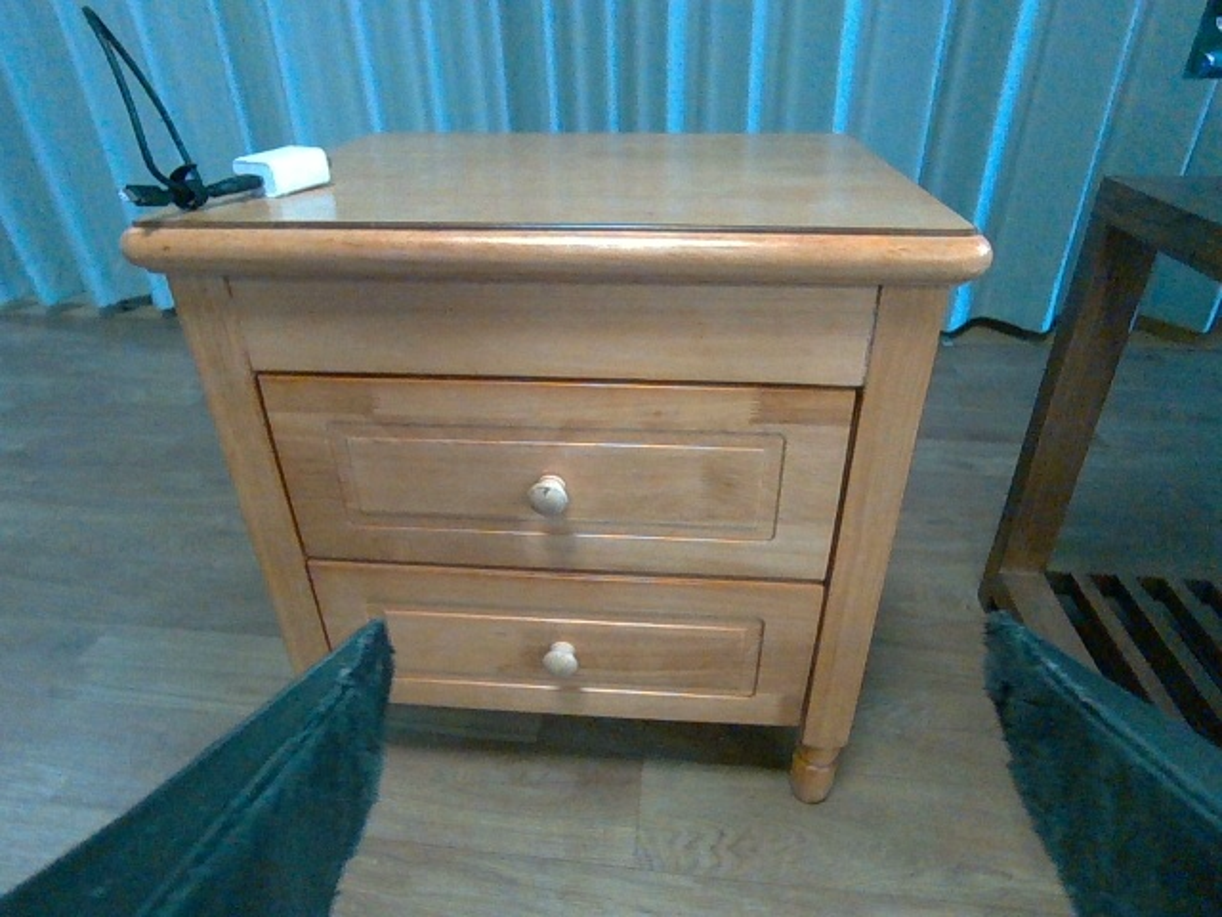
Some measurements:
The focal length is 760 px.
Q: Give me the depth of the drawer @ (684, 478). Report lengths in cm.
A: about 48.8 cm
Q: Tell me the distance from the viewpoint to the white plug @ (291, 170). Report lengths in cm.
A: about 48.5 cm
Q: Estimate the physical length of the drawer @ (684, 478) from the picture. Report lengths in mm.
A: about 367 mm
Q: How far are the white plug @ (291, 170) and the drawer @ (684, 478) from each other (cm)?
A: about 32.1 cm
